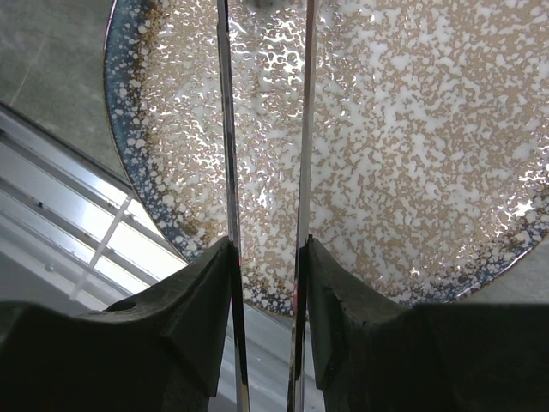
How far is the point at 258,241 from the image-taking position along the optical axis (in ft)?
0.693

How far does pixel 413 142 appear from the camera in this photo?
193 mm

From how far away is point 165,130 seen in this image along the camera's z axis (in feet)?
0.674

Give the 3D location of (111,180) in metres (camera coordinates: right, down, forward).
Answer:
(-0.113, -0.016, 0.224)

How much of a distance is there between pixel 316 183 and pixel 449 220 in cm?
8.1

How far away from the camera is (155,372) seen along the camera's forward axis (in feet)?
0.199

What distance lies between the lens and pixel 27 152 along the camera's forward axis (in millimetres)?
228

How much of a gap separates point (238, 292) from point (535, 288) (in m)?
0.187

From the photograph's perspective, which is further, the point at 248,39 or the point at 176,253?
the point at 176,253

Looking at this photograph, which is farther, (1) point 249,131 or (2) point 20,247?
(2) point 20,247

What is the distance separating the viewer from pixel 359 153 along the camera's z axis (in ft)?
0.648

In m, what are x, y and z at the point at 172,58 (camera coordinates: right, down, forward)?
(-0.064, -0.087, 0.200)

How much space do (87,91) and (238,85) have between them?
0.339ft

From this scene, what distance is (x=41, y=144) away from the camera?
0.226 metres

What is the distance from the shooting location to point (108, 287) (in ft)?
0.771

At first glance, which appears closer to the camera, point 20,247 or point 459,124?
point 459,124

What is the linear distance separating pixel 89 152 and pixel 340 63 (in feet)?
0.560

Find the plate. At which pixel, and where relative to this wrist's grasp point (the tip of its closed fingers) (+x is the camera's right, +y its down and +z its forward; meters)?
(412,172), offset (0.082, -0.037, 0.046)
